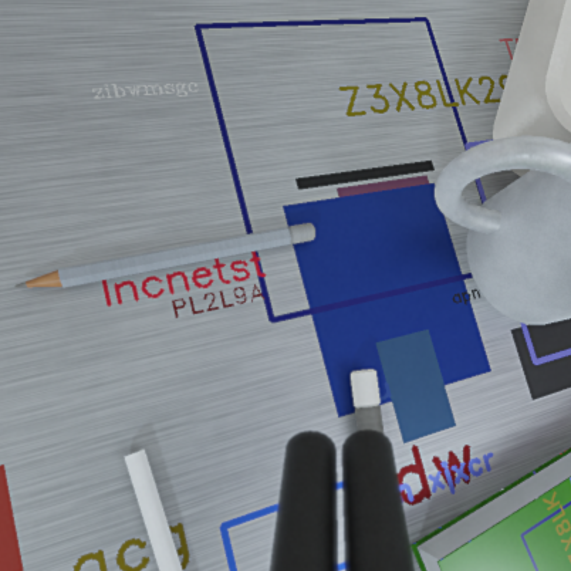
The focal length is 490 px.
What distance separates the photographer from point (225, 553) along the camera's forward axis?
0.170 metres

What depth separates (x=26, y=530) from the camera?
0.162m

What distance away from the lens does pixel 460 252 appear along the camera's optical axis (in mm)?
218

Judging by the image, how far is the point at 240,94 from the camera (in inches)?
8.43

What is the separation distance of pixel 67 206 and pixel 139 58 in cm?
6.8

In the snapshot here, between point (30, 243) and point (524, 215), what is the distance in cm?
18.0

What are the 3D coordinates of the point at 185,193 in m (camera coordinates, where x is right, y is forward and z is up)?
(-0.038, 0.199, 0.035)

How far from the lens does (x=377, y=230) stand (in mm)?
212

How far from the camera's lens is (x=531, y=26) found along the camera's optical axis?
0.798 ft

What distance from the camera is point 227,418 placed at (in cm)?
18.2

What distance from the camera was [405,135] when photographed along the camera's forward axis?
226 mm

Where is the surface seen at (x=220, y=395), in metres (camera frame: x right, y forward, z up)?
(-0.023, 0.183, -0.041)

